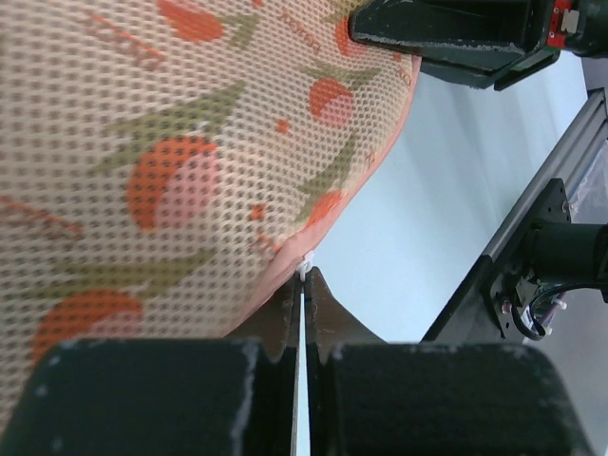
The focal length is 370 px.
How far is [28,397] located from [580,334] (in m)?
0.637

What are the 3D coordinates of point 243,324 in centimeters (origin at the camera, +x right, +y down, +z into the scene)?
(-1.5, 2.3, 8.8)

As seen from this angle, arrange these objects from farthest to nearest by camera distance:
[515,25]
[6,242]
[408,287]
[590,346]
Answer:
[590,346] → [408,287] → [515,25] → [6,242]

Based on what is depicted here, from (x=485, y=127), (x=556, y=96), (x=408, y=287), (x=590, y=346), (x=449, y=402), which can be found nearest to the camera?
(x=449, y=402)

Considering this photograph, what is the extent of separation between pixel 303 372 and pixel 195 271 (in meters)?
0.063

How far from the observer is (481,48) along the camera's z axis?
0.180 m

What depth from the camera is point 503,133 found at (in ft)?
1.170

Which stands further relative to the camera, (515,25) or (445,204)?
(445,204)

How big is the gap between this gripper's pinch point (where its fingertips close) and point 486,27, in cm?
14.8

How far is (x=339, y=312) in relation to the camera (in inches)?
3.76

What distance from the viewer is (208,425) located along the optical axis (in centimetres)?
2.9

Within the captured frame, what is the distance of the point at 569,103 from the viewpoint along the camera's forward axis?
46.2 centimetres

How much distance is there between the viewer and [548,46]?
0.567 feet

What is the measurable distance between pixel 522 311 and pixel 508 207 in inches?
4.09

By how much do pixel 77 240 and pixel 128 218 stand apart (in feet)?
0.052

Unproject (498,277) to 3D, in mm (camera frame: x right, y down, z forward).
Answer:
(177, 47, 339)

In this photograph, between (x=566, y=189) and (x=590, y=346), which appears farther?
(x=590, y=346)

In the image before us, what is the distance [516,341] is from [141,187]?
15.40 inches

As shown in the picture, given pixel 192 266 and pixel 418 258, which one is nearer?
pixel 192 266

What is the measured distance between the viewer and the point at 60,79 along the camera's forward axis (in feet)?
0.349

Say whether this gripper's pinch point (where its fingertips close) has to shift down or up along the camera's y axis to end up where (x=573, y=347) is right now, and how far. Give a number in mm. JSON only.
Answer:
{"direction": "down", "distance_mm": 144}

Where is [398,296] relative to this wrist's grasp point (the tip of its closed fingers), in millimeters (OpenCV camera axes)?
(69, 33, 119)

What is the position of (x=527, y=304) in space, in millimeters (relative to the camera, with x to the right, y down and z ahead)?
(223, 78, 368)

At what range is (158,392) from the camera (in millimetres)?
31

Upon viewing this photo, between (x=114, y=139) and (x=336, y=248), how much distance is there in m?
0.146

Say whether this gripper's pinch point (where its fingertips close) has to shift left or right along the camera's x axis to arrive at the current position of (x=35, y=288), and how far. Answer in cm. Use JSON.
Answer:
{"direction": "left", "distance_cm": 7.7}

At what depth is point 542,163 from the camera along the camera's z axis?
1.385 ft
